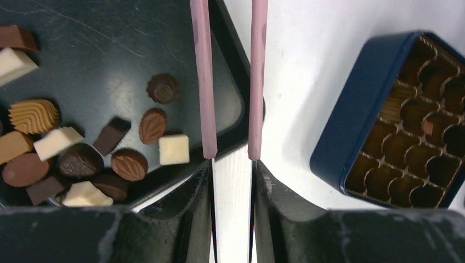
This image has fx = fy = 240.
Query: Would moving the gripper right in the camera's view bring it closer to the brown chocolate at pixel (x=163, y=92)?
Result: no
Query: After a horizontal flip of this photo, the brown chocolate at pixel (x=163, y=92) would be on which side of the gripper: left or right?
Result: right
